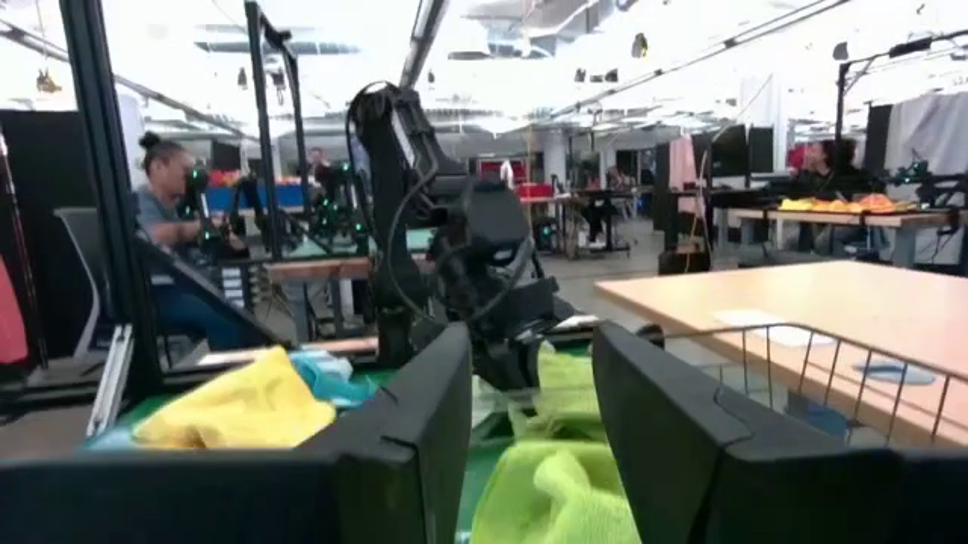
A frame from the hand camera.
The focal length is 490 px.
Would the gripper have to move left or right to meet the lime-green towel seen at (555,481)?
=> Right.
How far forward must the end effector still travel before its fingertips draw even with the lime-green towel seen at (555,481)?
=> Approximately 13.9 centimeters.
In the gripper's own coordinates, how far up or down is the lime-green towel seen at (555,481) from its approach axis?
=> Down 16.9 centimeters.
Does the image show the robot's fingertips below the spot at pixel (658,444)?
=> No.
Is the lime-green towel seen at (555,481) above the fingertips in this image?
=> No.
